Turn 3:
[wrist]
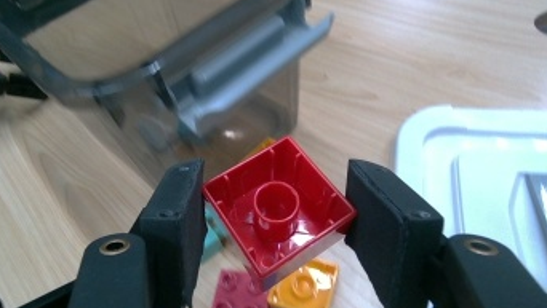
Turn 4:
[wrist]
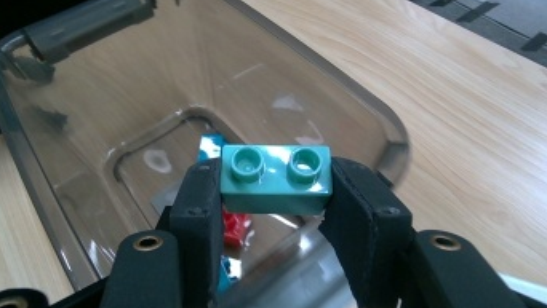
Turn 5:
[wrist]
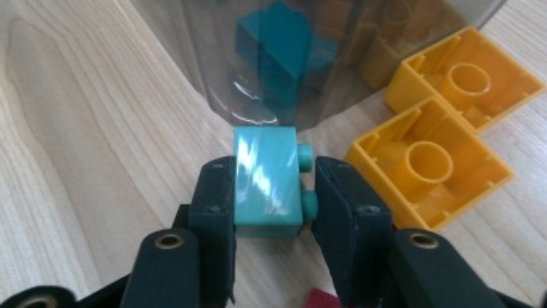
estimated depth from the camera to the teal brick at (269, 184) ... 8.9 cm
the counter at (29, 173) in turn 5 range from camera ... 11.3 cm
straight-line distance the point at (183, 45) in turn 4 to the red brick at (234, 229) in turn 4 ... 16.5 cm
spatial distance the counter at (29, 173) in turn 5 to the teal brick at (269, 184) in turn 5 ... 8.6 cm
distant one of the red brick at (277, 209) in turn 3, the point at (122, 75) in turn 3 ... The point at (122, 75) in turn 3
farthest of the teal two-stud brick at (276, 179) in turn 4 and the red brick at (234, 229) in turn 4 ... The red brick
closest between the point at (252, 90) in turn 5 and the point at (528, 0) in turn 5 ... The point at (252, 90) in turn 5
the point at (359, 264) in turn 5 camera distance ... 7.3 cm
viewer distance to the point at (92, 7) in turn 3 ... 31.4 cm
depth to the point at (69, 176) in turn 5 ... 11.3 cm
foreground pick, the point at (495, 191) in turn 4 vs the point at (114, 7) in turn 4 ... The point at (114, 7) in turn 4
